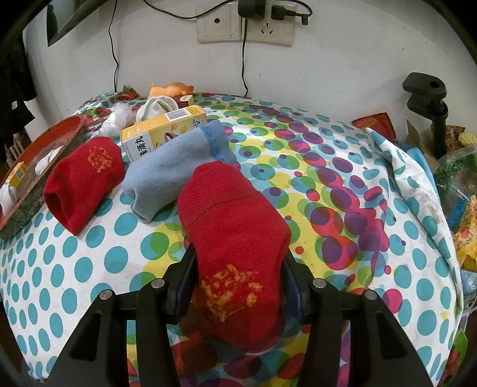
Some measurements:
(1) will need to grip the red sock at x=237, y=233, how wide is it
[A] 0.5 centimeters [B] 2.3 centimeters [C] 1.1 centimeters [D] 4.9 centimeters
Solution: D
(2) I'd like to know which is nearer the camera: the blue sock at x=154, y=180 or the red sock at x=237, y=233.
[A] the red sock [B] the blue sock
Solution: A
